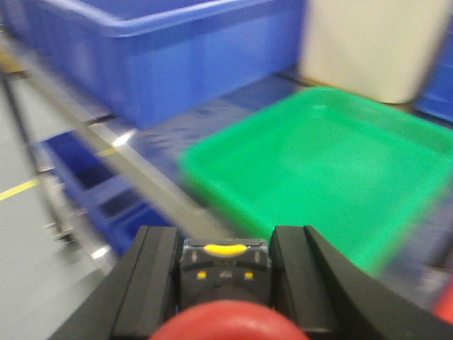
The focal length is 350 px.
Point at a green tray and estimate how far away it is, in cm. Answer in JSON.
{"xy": [330, 159], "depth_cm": 47.5}
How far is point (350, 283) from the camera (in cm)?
8.2
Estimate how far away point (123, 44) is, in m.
0.452
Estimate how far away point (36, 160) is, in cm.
117.7
